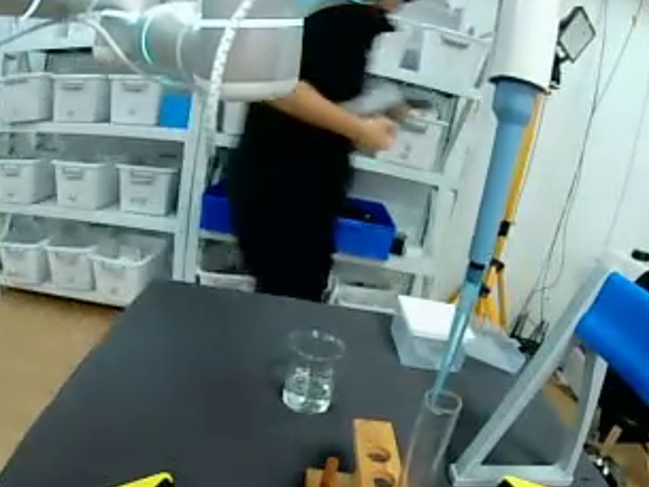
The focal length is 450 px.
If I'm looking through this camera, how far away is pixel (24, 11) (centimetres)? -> Looks like 46.3cm.
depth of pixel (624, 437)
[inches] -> 64.2in, roughly.
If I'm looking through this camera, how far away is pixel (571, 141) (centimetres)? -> Looks like 235.3cm.
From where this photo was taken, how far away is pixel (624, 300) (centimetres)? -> Around 32.1cm.
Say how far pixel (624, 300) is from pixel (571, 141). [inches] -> About 96.7in, straight-line.
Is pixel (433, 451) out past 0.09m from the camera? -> yes
